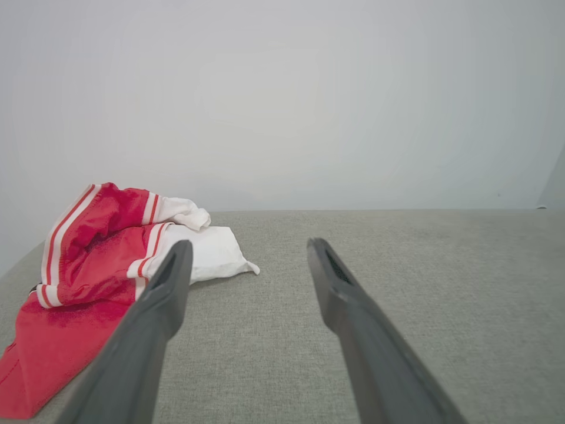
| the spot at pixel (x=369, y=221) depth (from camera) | 44.5 centimeters. |
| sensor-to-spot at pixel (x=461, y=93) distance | 57.6 centimeters. |
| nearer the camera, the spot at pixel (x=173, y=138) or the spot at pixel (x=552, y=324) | The spot at pixel (x=552, y=324). |
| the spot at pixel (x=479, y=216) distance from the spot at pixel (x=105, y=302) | 50.7 centimeters. |
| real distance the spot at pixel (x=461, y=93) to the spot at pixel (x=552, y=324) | 45.1 centimeters. |
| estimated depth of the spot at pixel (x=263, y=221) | 44.7 centimeters. |
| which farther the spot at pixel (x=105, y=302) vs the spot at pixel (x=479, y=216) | The spot at pixel (x=479, y=216). |
